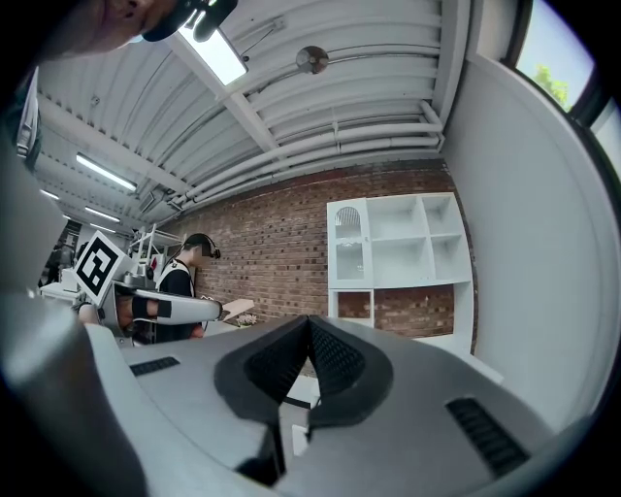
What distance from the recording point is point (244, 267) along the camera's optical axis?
1.654 metres

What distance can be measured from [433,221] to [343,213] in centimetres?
80.6

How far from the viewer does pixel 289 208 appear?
5.364 ft

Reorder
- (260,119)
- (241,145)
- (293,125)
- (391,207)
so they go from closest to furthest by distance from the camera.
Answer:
(391,207), (260,119), (293,125), (241,145)

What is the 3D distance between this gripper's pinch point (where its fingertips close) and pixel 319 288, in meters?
1.246

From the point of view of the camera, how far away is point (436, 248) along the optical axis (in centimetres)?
97.7

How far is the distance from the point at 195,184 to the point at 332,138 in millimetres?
2699

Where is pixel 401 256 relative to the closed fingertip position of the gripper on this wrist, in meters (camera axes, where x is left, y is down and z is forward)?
(-0.729, 0.036, 0.963)

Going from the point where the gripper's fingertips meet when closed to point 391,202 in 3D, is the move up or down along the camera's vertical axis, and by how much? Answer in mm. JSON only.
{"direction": "up", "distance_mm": 385}

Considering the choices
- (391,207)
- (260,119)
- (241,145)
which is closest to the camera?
(391,207)

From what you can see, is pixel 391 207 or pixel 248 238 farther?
pixel 248 238

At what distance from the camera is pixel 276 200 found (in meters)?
1.738

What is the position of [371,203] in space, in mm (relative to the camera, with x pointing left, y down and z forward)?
(-459, -324, 1056)

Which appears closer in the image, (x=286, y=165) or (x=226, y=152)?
(x=286, y=165)

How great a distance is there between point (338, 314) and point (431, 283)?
0.766 meters

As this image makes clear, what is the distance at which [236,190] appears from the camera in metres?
2.024

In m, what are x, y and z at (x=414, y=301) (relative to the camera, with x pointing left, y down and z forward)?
(-0.847, 0.456, 1.014)

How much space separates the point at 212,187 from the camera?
200.3 cm

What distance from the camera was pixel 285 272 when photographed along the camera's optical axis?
1.454 m

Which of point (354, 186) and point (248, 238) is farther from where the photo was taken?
point (248, 238)

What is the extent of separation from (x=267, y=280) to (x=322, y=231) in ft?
2.525

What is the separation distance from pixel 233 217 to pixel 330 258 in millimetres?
1626

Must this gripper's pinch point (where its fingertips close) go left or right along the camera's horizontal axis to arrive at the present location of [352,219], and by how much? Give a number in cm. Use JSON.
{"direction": "right", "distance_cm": 30.5}

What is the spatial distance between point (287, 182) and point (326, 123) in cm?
82.3

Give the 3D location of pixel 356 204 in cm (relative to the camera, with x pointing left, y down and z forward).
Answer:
(-33.5, -30.5, 103.6)

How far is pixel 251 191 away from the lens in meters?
1.944

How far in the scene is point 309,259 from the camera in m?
1.405
